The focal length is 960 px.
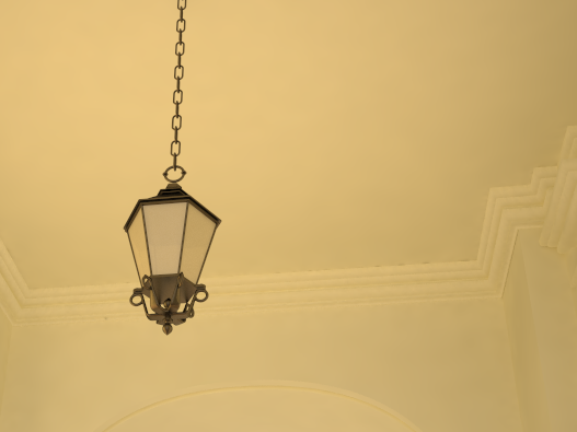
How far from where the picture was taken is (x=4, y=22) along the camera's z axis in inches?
248

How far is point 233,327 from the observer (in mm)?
8639

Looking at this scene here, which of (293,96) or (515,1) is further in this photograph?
(293,96)

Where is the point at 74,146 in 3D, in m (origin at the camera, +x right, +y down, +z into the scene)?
(-1.61, -0.53, 7.26)

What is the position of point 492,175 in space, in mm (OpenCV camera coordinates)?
(1549, -287, 7728)

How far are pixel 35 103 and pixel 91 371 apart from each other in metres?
2.70

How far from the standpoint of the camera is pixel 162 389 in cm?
831

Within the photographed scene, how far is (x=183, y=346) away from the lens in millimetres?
8558

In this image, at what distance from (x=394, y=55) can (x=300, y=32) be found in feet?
2.18

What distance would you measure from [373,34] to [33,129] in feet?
8.30

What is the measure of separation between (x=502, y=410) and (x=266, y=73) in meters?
3.42

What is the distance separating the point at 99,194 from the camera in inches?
304

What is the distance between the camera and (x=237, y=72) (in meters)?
6.75

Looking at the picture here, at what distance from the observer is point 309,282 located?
869 centimetres

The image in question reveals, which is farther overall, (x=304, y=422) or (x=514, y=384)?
(x=304, y=422)

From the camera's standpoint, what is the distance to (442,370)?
825 centimetres

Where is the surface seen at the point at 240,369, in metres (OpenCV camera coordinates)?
(-0.42, 1.34, 8.37)

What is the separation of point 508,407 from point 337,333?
1.57 m

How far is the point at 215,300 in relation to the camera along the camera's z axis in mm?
8692

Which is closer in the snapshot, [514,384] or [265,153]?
[265,153]

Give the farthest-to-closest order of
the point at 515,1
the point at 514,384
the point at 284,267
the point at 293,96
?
1. the point at 284,267
2. the point at 514,384
3. the point at 293,96
4. the point at 515,1

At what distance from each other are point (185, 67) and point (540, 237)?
3056 millimetres

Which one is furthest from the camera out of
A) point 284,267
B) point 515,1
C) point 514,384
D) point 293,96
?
point 284,267
